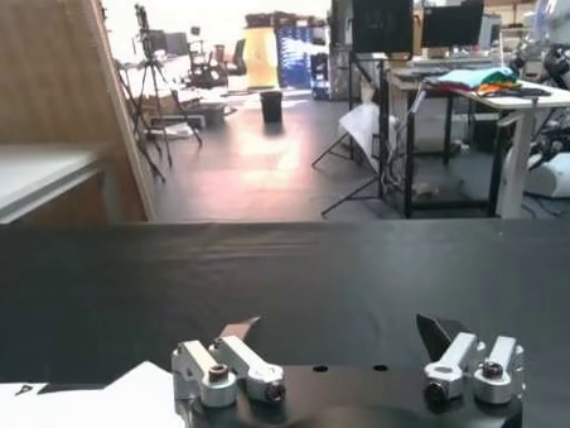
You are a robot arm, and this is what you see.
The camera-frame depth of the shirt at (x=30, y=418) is 13.4 in.
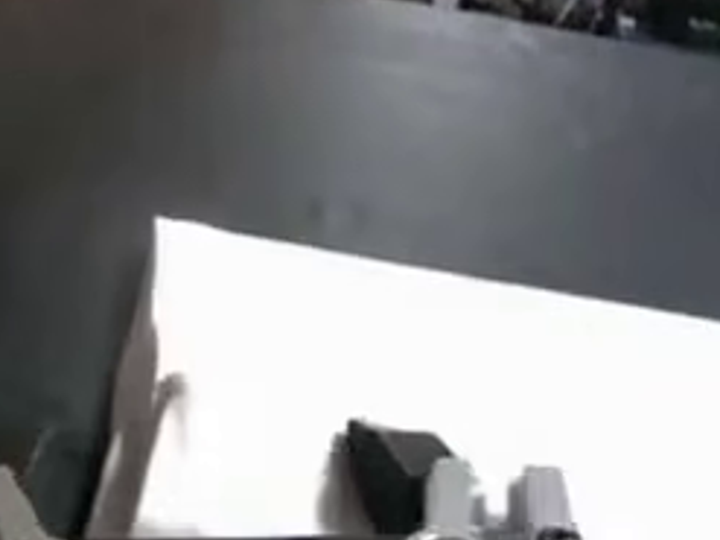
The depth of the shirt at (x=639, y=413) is 11.8 in.
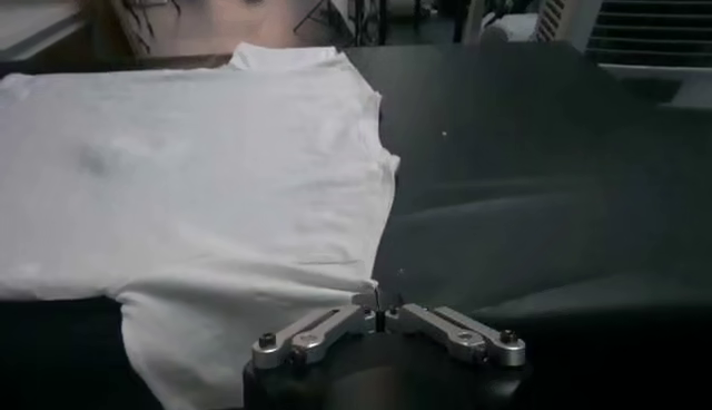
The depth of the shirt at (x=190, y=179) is 15.9 in.
